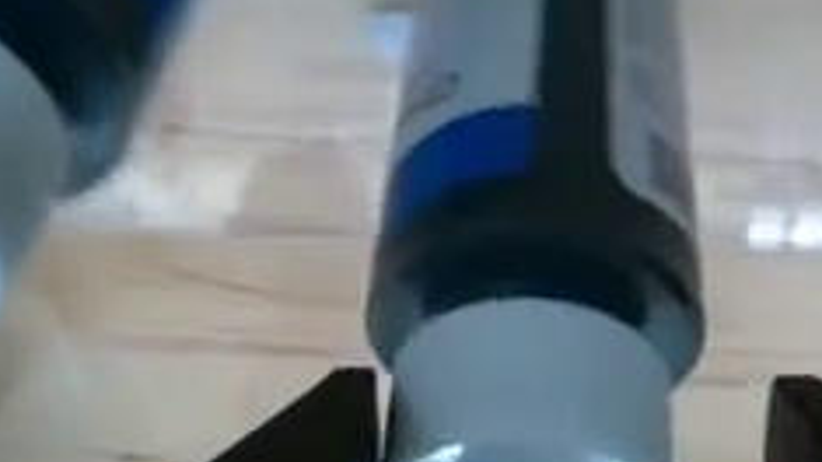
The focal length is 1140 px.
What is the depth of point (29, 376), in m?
0.296
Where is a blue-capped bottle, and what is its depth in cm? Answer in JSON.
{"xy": [529, 257], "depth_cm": 10.4}
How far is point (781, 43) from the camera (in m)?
0.186
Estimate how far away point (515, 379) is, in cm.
9.6
